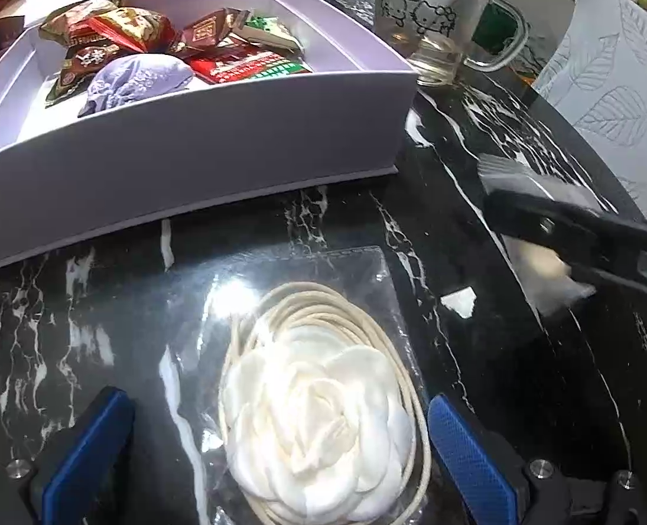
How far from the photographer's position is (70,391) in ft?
0.33

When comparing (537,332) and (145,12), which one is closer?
(537,332)

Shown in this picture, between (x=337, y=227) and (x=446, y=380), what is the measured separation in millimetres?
78

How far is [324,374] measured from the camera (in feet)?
0.35

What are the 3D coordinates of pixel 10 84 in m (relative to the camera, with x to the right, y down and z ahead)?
(-0.209, -0.132, 0.159)

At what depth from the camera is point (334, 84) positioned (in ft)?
0.42

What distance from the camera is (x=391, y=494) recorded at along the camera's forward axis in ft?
0.29

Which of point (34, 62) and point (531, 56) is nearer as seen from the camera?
point (34, 62)

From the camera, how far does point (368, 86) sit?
0.436 feet

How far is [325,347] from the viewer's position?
0.12 metres

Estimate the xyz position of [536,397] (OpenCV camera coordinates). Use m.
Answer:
(0.089, 0.052, 0.123)

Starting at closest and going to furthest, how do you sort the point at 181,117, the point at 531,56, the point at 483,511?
the point at 483,511 < the point at 181,117 < the point at 531,56

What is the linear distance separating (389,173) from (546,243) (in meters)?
0.09

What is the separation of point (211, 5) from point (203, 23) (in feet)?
0.21

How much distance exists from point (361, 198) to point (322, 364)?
0.286ft

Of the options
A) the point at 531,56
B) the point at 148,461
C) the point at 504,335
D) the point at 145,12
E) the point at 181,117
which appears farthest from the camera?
the point at 531,56

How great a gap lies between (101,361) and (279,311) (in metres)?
0.07

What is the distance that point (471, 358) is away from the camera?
0.426ft

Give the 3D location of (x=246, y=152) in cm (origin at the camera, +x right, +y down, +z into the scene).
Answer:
(-3.0, -4.5, 13.9)

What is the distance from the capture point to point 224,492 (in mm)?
92

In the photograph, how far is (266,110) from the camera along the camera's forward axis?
0.414ft

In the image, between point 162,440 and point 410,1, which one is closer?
point 162,440

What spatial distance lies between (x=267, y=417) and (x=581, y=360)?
0.476 feet
